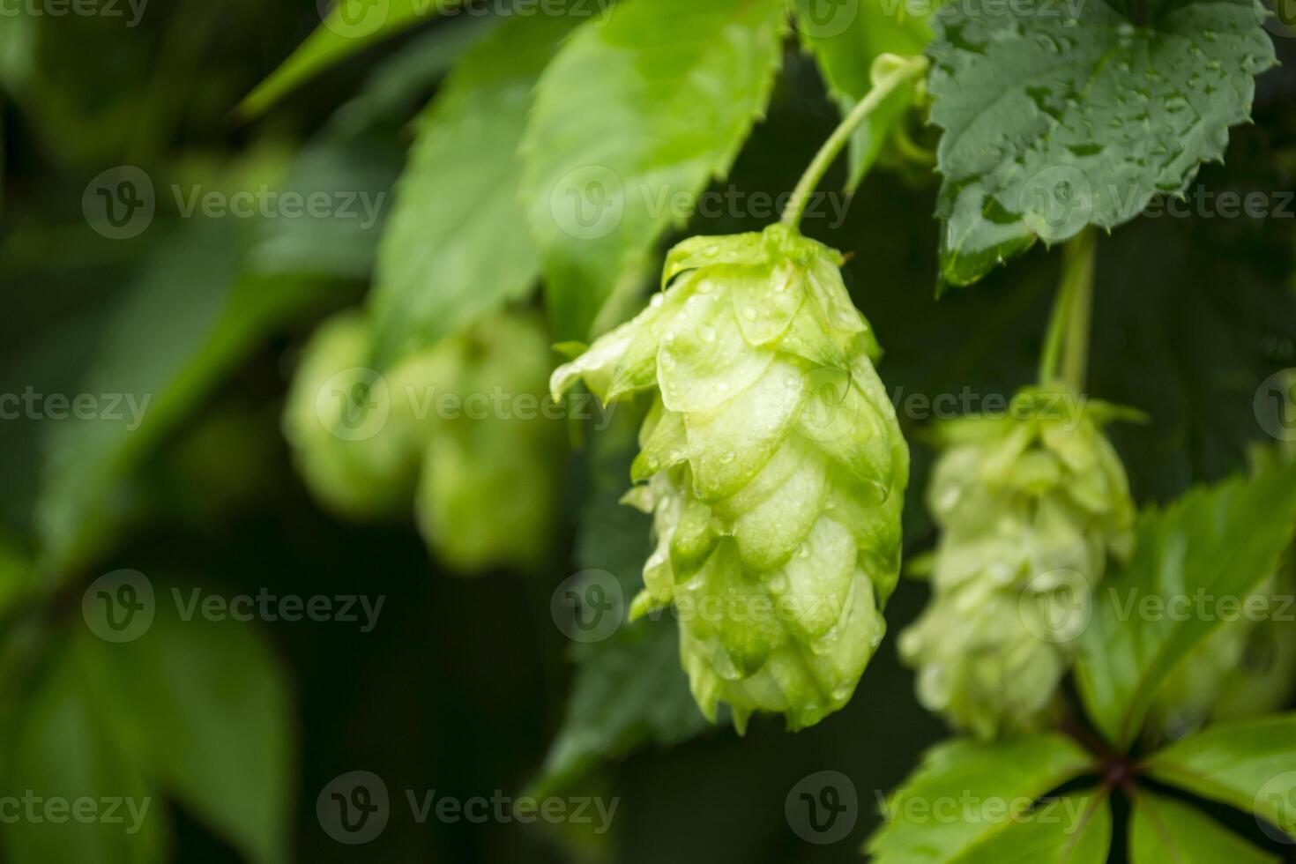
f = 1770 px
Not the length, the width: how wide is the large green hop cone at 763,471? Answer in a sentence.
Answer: Side to side, the width of the large green hop cone at 763,471 is about 2.4 centimeters.
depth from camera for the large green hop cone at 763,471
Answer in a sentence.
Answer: The large green hop cone at 763,471 lies at roughly 15.0 centimeters from the camera.
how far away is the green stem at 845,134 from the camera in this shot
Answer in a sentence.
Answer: By my estimate, the green stem at 845,134 is 16.4 centimeters from the camera.
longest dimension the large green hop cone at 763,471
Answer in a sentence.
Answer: From one end to the other, the large green hop cone at 763,471 is roughly 4.3 centimeters.
